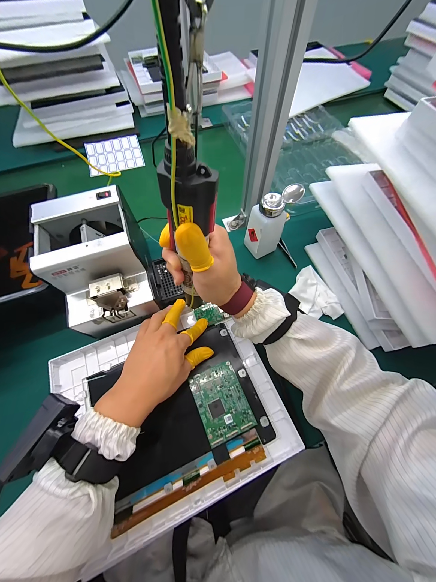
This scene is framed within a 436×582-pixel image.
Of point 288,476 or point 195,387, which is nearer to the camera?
point 195,387

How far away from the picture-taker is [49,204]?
0.297 metres

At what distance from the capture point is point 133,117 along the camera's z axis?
60.6 cm

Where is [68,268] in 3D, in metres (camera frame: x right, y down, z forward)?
(-0.196, -0.029, 0.266)

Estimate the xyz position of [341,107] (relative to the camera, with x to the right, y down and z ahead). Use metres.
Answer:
(0.487, -0.727, 0.807)

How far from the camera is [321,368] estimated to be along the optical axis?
0.238 meters

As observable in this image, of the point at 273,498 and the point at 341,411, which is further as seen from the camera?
the point at 273,498

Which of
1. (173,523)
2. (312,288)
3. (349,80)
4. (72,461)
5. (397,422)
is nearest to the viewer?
(72,461)

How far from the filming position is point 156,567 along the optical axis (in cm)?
36.6

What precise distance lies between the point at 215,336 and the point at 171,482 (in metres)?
0.198

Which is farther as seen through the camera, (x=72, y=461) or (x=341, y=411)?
(x=341, y=411)

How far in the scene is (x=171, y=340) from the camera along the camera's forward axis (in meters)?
0.281

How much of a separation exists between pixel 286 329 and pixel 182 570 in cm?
47.3

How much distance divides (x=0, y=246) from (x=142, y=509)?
0.533 metres

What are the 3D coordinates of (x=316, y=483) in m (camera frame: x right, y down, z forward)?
(0.200, 0.392, 0.416)

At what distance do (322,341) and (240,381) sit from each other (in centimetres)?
13.5

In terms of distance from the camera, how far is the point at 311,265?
417 mm

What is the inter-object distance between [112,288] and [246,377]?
0.238m

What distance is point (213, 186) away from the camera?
147 millimetres

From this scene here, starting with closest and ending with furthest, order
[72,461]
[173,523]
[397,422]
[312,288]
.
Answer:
[72,461], [397,422], [173,523], [312,288]

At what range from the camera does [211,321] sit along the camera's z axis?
14.01 inches

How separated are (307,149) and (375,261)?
450 millimetres

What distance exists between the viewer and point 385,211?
1.065ft
